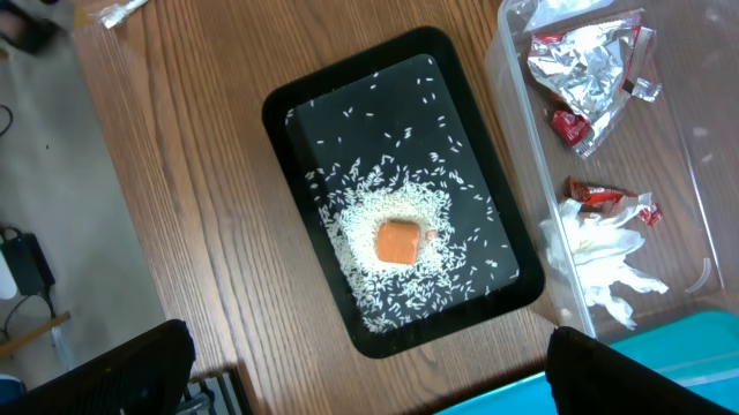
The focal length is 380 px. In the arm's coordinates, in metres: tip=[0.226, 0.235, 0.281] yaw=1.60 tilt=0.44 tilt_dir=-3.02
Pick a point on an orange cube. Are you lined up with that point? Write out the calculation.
Orange cube: pixel (398, 235)
Where the gripper would land: (381, 239)
Error right in the image ≈ 0.016 m
Error up in the image ≈ 0.004 m
Image right, in the arm's axes = (cos(yaw), sin(yaw)) = (cos(1.60), sin(1.60)) = (-0.029, 1.000)
Image up, in the arm's axes = (-sin(yaw), cos(yaw)) = (-1.000, -0.029)
Move = error right · image right + error up · image up = 0.016 · (-0.029, 1.000) + 0.004 · (-1.000, -0.029) = (-0.004, 0.016) m
Goal = tip + move = (0.226, 0.235) + (-0.004, 0.016) = (0.222, 0.251) m
Length of the move = √((-0.004)² + 0.016²) = 0.016 m
Lined up (within 0.02 m)? 0.016 < 0.02, so yes
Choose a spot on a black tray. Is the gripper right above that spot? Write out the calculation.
Black tray: pixel (424, 40)
Where the gripper would land: (381, 239)
Error right in the image ≈ 0.040 m
Error up in the image ≈ 0.194 m
Image right, in the arm's axes = (cos(yaw), sin(yaw)) = (cos(1.60), sin(1.60)) = (-0.029, 1.000)
Image up, in the arm's axes = (-sin(yaw), cos(yaw)) = (-1.000, -0.029)
Move = error right · image right + error up · image up = 0.040 · (-0.029, 1.000) + 0.194 · (-1.000, -0.029) = (-0.195, 0.034) m
Goal = tip + move = (0.226, 0.235) + (-0.195, 0.034) = (0.031, 0.269) m
Length of the move = √((-0.195)² + 0.034²) = 0.198 m
Lined up (within 0.02 m)? 0.198 ≥ 0.02, so no
